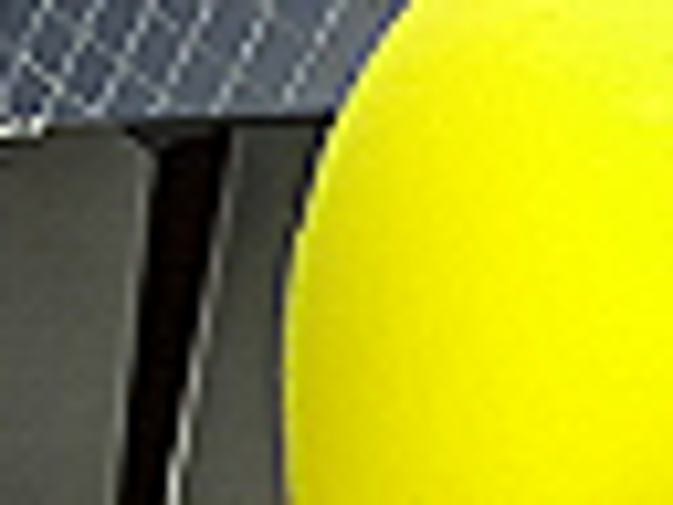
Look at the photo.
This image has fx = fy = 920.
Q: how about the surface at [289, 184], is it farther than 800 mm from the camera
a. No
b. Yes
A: a
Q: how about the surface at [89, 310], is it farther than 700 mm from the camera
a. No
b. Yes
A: a
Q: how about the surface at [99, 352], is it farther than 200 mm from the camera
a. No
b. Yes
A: b
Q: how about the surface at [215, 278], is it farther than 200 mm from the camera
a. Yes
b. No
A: a
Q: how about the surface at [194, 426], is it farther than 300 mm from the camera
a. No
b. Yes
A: b
